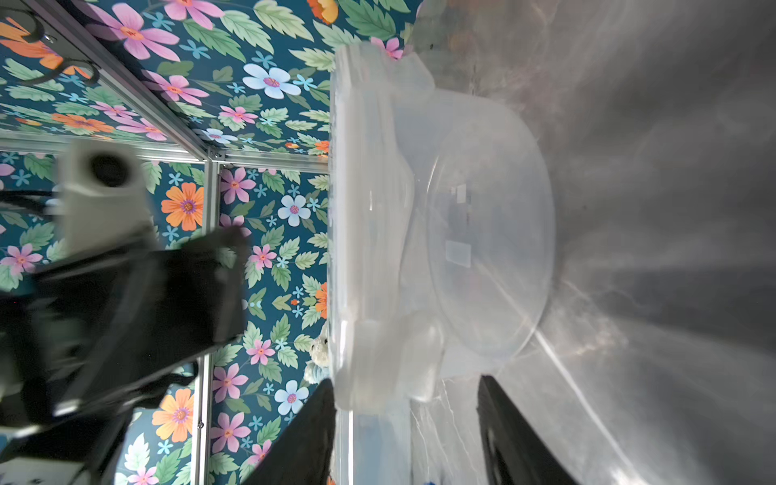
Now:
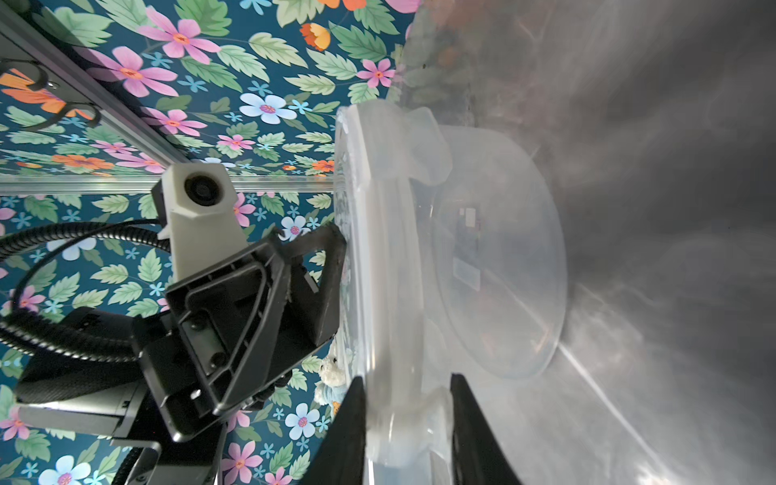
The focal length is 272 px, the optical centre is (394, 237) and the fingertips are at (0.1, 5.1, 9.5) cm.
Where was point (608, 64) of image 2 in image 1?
[617, 49]
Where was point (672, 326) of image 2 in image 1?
[659, 333]
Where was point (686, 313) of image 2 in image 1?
[675, 321]
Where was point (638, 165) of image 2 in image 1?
[638, 161]
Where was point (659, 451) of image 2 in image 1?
[634, 460]
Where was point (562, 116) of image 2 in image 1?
[567, 104]
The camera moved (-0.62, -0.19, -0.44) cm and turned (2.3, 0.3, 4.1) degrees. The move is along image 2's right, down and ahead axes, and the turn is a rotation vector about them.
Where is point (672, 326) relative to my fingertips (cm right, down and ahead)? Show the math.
Same point in image 1: (659, 333)
Lens distortion: small
With the camera's turn undone = (659, 333) rotated by (-2.3, -0.3, -4.1) degrees = (666, 325)
Disparity in x = 666 − 672 = -6 px, too small to triangulate
Depth ≈ 7.9 cm
Right of the camera ≈ 8.1 cm
Down from the camera ≈ 2.4 cm
From the fingertips = (right, down, depth) − fingertips = (8.1, 2.4, 7.9) − (0.1, 5.1, 9.5) = (8.0, -2.7, -1.6) cm
Between the fingers? no
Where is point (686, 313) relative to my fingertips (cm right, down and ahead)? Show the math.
Same point in image 1: (675, 321)
Lens distortion: small
With the camera's turn undone = (675, 321) rotated by (-2.3, -0.3, -4.1) degrees = (681, 312)
Disparity in x = 681 − 686 = -5 px, too small to triangulate
Depth ≈ 7.6 cm
Right of the camera = (x − centre x) × depth ÷ focal length = (686 − 394) × 7.6 ÷ 272 = 8.2 cm
Down from the camera = (y − centre y) × depth ÷ focal length = (313 − 237) × 7.6 ÷ 272 = 2.1 cm
From the fingertips = (right, down, depth) − fingertips = (8.2, 2.1, 7.6) − (0.1, 5.1, 9.5) = (8.1, -3.0, -1.9) cm
Between the fingers? no
